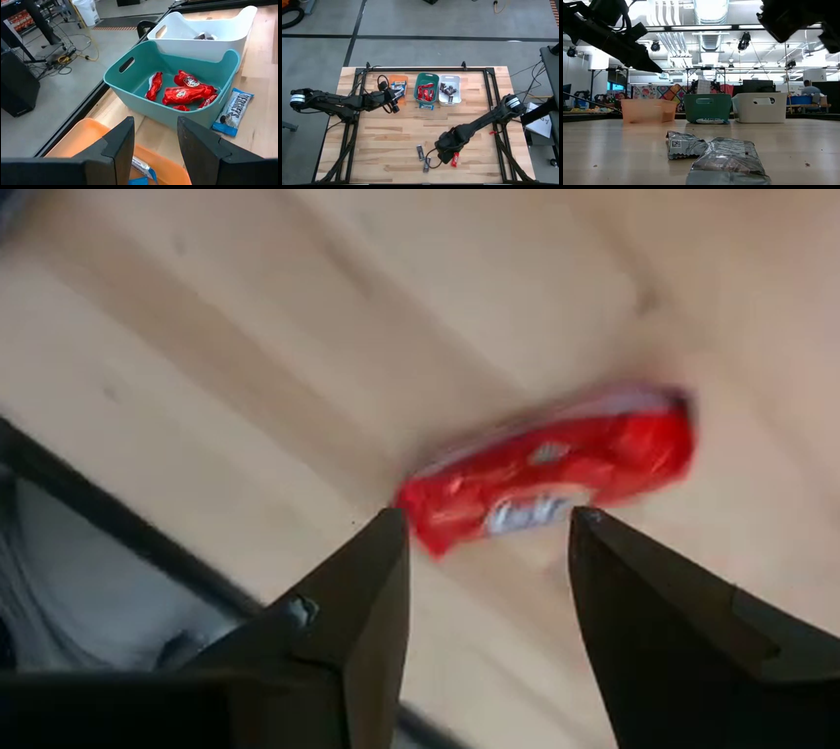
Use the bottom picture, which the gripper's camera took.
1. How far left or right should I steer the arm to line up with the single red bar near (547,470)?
1.6 cm right
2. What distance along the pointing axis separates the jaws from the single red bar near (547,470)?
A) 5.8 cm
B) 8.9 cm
A)
